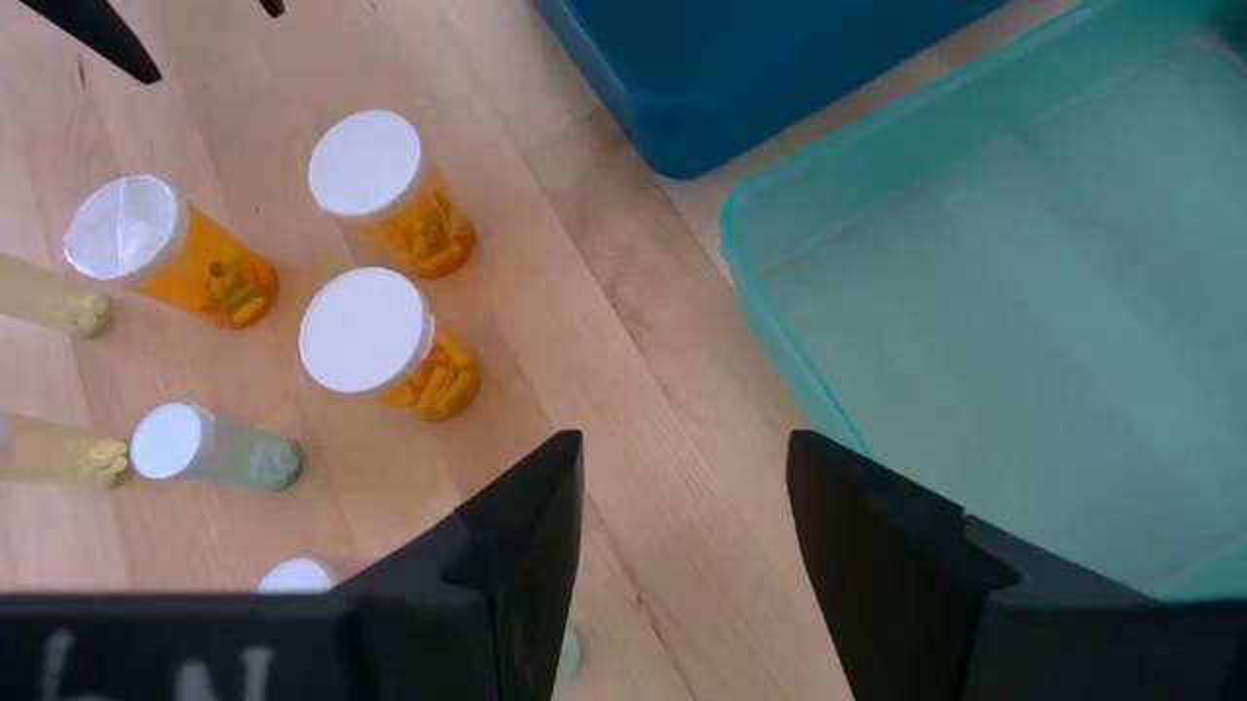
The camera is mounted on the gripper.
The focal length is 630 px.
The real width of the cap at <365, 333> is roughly 0.043m.
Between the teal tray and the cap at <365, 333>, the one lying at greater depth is the teal tray.
